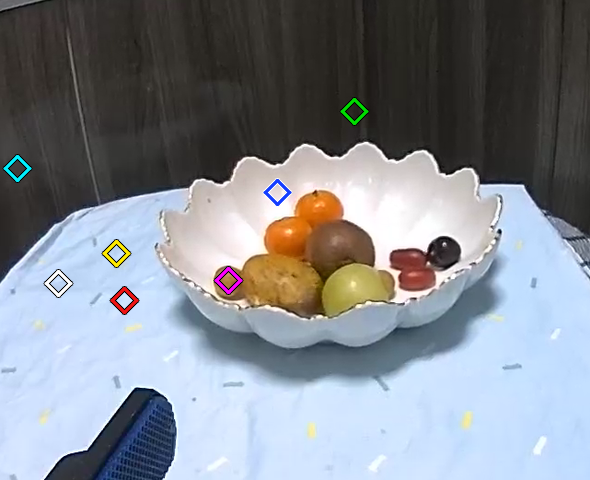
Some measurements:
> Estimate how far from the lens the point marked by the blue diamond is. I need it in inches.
22.3
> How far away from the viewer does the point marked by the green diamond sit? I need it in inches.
35.3
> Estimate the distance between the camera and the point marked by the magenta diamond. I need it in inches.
17.8
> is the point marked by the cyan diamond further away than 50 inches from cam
no
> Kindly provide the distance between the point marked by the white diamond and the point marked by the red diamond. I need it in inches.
3.4
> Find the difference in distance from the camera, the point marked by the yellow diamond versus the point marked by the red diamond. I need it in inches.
2.9
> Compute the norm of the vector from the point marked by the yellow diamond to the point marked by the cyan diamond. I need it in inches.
9.5
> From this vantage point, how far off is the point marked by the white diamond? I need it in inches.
20.4
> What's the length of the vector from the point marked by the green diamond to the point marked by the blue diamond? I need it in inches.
15.1
